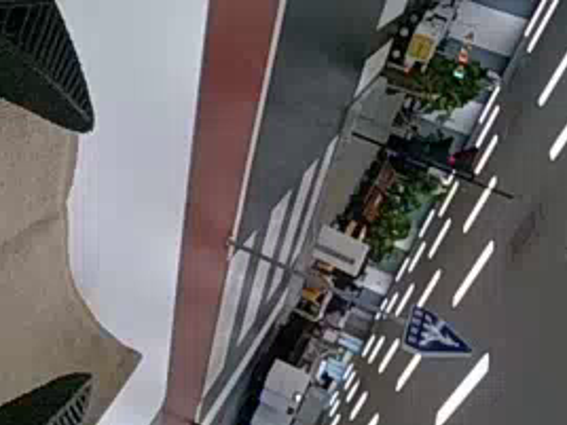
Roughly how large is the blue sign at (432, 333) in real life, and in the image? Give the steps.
True span ≈ 45.0 cm
Edge pixels: (406, 327), (465, 342)
Span in pixels = √((465 − 406)² + (342 − 327)²) = 61 px
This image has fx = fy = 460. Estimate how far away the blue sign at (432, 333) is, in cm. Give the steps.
Distance from the camera = focal length × true span ÷ span in pixels = 460 × 45.0 ÷ 61 = 339.3 cm
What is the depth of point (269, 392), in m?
8.707
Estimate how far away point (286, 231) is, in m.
5.781
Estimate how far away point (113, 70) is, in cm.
36.1
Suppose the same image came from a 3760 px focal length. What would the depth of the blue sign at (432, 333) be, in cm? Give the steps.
Distance from the camera = focal length × true span ÷ span in pixels = 3760 × 45.0 ÷ 61 = 2773.8 cm
